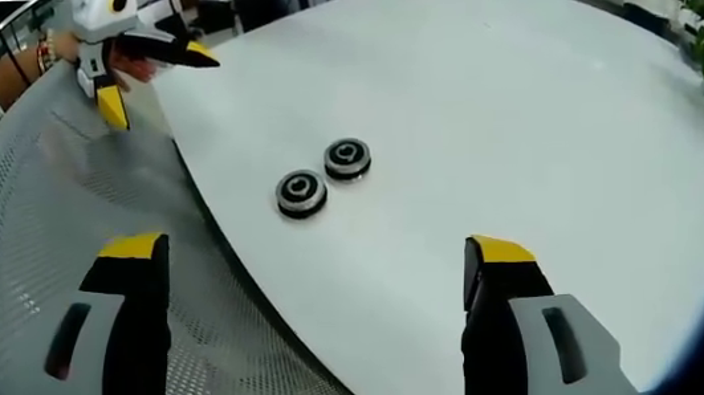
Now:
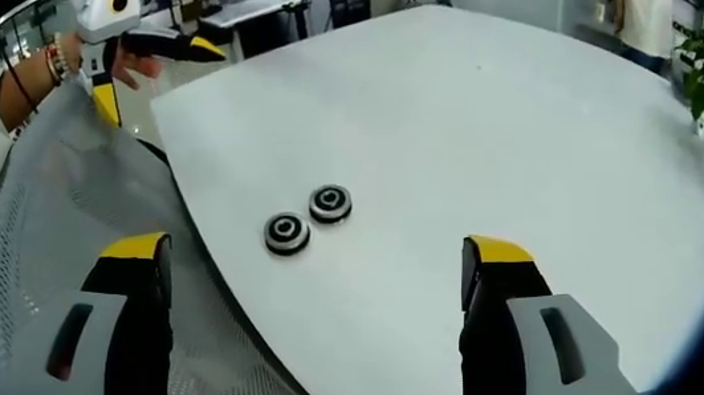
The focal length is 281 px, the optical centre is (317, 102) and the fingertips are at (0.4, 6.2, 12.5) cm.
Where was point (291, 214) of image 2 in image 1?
[305, 171]
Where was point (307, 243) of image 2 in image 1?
[324, 203]
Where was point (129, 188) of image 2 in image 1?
[137, 174]
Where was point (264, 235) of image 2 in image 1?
[276, 196]
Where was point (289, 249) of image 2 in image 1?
[304, 211]
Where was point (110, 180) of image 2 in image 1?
[118, 167]
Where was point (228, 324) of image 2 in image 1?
[244, 306]
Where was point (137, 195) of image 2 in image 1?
[145, 179]
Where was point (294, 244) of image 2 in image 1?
[310, 204]
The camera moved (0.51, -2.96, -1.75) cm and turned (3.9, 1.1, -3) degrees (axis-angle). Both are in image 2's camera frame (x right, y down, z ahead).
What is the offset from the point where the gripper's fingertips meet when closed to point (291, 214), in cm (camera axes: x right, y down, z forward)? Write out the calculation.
Same point in image 1: (305, 171)
Lens distortion: too large to triangulate
Estimated depth ≈ 25.6 cm
Right of the camera ≈ -2.6 cm
Down from the camera ≈ 10.7 cm
From the fingertips = (right, down, depth) − fingertips = (-2.6, 10.7, 25.6) − (0.4, 6.2, 12.5) = (-3.0, 4.5, 13.1) cm
Between the fingers? no
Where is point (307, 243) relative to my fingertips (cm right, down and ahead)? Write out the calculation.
Same point in image 1: (324, 203)
Lens distortion: too large to triangulate
Estimated depth ≈ 24.4 cm
Right of the camera ≈ -0.9 cm
Down from the camera ≈ 13.4 cm
From the fingertips = (right, down, depth) − fingertips = (-0.9, 13.4, 24.4) − (0.4, 6.2, 12.5) = (-1.3, 7.2, 11.9) cm
Between the fingers? no
